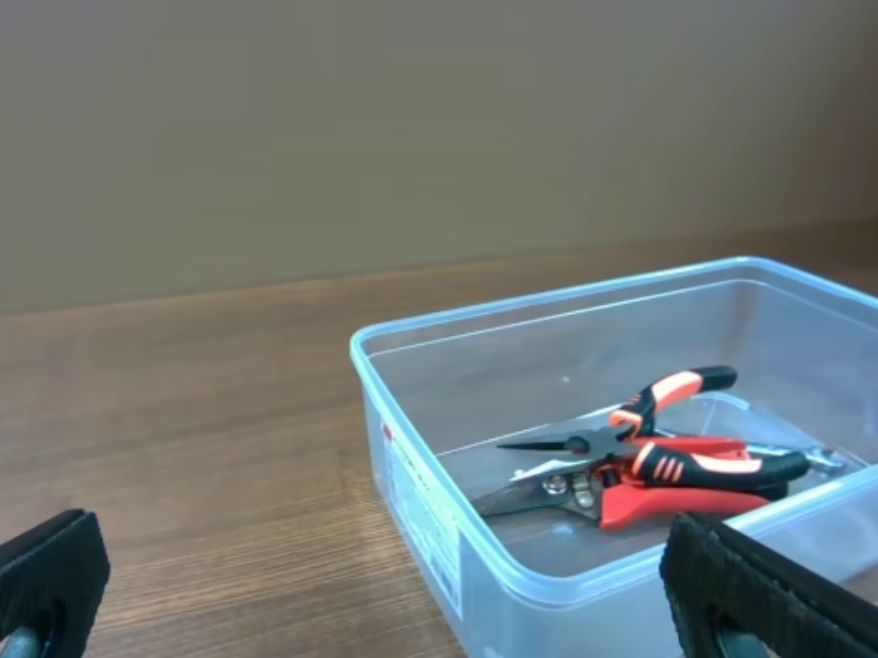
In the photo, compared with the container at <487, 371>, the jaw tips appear lower.
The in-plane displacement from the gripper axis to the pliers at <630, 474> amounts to 135 millimeters right and 147 millimeters down.
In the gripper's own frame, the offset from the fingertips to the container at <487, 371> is 60 millimeters right, 113 millimeters down and 249 millimeters forward.
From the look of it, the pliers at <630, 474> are 334 millimeters from the camera.
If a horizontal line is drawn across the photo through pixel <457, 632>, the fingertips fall above it.
